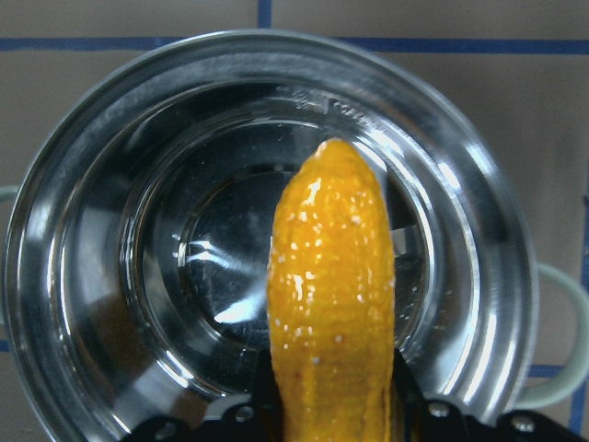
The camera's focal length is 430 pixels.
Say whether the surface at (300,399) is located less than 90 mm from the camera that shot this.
no
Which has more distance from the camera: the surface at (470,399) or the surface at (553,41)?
surface at (553,41)
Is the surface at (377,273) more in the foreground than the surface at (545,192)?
yes
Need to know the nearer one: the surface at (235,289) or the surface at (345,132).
surface at (345,132)
